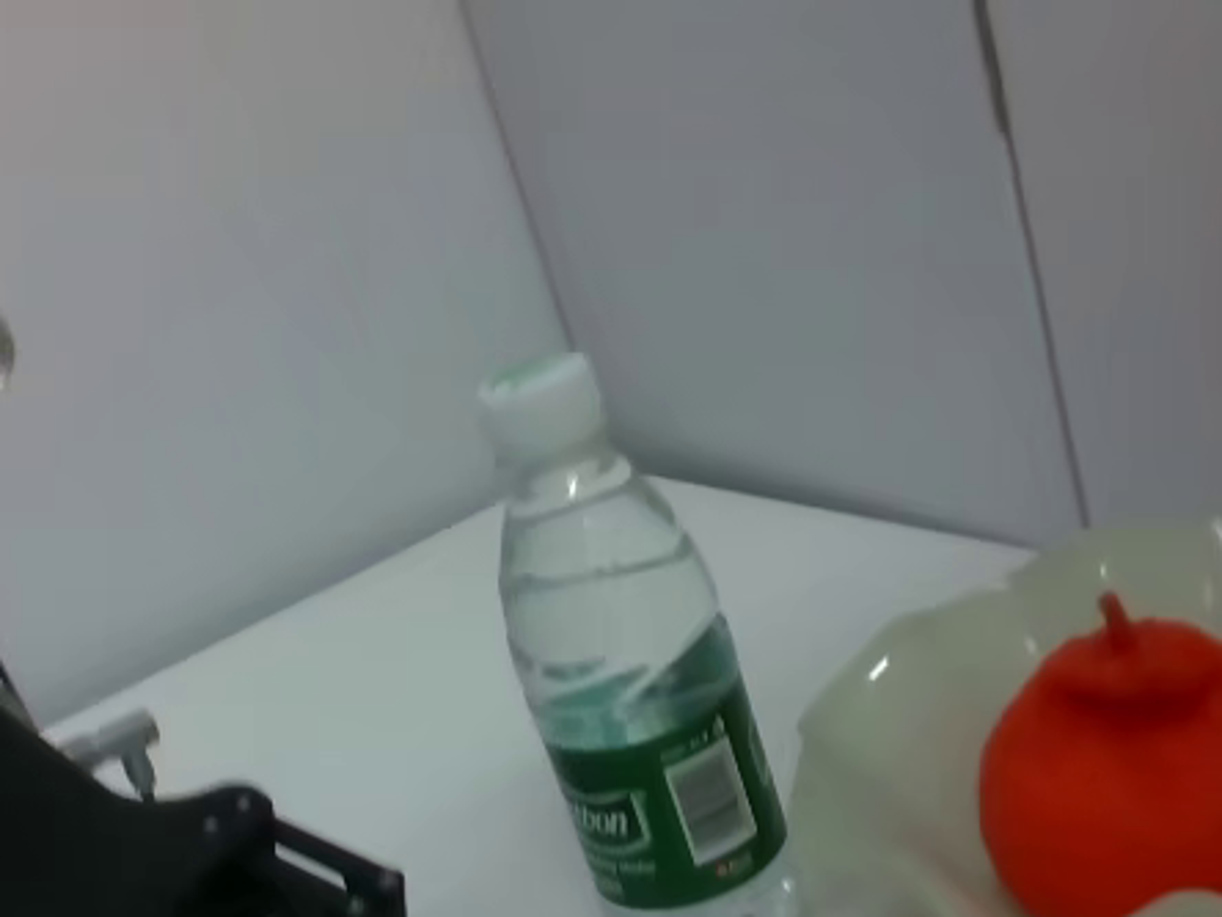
Is the arm more likely to bump nearby things while moving the white cap at <540, 411> than while moving the bottle at <620, 645>? no
After a vertical flip (top swapped with bottom), which half of the image would the fruit plate at <884, 805> be in, left or right? right
If the goal is to get the fruit plate at <884, 805> farther from the photo's vertical midline, should I tap its left or right side? left
